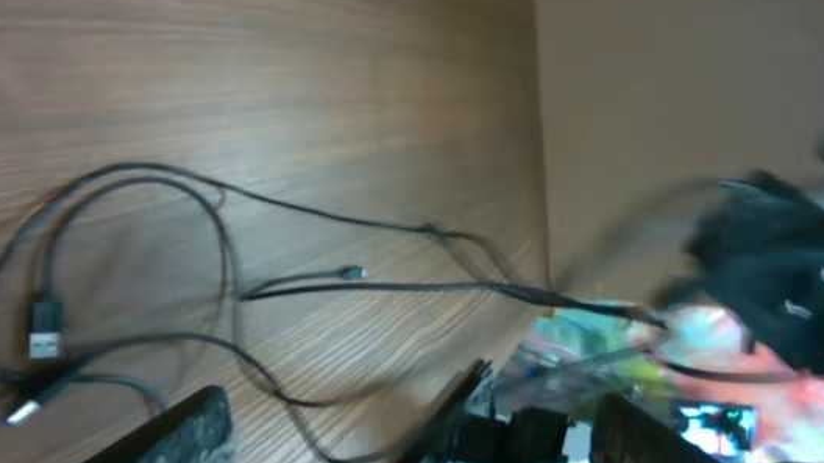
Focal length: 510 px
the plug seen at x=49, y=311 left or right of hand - Left
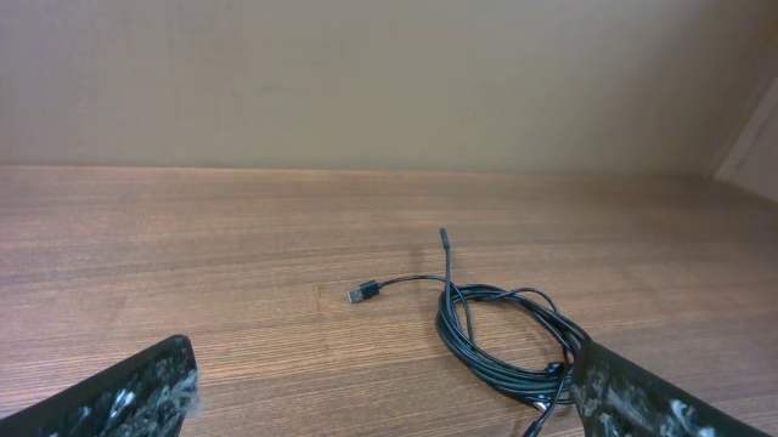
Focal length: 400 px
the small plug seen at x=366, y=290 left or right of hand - Left
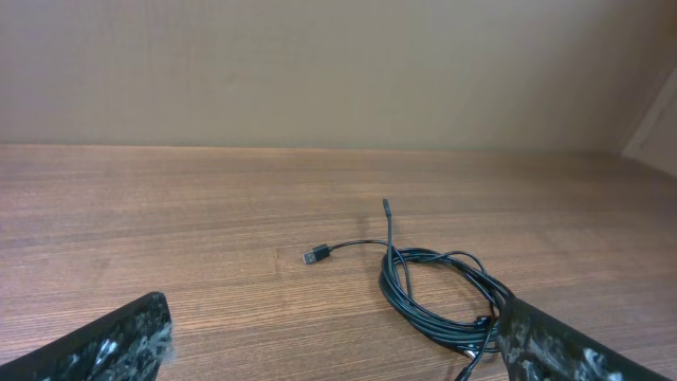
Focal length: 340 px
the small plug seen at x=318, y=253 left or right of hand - Left
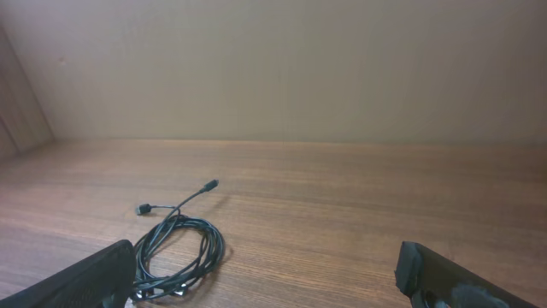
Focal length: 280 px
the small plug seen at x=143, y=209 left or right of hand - Left
